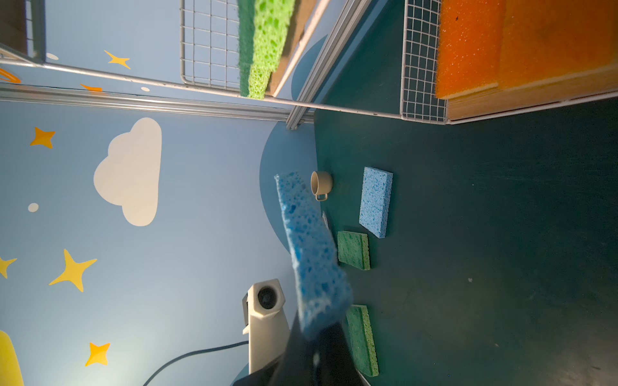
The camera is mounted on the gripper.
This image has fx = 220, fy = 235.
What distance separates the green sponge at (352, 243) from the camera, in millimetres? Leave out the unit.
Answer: 498
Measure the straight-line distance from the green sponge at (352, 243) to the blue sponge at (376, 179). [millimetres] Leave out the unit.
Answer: 159
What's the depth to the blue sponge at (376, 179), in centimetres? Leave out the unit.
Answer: 42.3
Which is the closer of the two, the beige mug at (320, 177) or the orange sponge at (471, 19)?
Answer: orange sponge
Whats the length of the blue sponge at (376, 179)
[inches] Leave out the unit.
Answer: 4.7
